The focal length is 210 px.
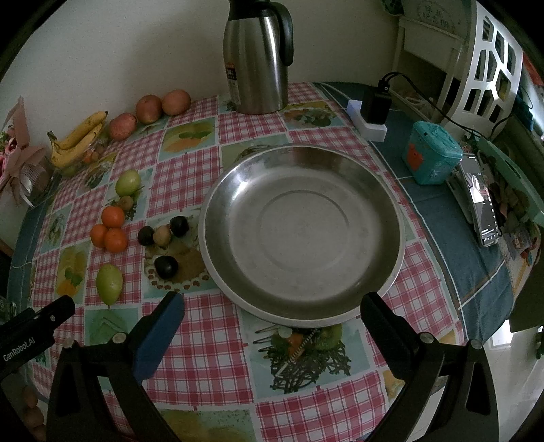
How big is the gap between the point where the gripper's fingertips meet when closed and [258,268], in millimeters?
97

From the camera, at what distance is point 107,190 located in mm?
313

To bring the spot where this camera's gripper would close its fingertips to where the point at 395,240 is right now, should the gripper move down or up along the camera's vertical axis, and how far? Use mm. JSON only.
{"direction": "up", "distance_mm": 29}

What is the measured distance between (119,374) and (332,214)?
0.256 m

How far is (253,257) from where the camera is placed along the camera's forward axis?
0.232 metres

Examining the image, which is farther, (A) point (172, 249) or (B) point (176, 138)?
(B) point (176, 138)

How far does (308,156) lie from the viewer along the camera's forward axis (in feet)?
0.906

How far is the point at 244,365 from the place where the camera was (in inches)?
6.82

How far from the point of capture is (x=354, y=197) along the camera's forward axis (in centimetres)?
26.0

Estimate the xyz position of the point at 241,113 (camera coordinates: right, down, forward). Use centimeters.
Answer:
(-6.2, -25.6, 38.9)

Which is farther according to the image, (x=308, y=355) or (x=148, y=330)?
(x=308, y=355)

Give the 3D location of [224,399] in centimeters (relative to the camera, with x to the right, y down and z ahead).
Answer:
(-4.5, 16.2, 15.3)

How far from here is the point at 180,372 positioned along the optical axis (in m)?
0.168

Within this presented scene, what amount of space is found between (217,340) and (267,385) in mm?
68

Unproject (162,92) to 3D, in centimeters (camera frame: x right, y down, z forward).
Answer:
(-28.6, -36.8, 40.0)

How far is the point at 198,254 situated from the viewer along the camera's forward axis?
9.44 inches

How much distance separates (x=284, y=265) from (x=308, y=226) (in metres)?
0.057

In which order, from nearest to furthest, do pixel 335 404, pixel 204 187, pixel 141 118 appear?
pixel 335 404
pixel 204 187
pixel 141 118

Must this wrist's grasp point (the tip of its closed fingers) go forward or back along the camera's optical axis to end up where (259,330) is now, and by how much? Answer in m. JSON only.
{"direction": "forward", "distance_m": 0.063}

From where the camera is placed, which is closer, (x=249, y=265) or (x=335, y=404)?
(x=335, y=404)

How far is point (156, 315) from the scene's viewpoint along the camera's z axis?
0.078 m

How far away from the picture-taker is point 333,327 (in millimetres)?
187

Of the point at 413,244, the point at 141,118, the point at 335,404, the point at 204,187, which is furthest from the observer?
the point at 141,118

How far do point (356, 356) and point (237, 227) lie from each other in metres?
0.198

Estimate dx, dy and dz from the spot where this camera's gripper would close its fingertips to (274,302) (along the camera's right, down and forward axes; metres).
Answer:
(0.002, 0.032, 0.069)

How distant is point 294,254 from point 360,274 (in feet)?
0.255
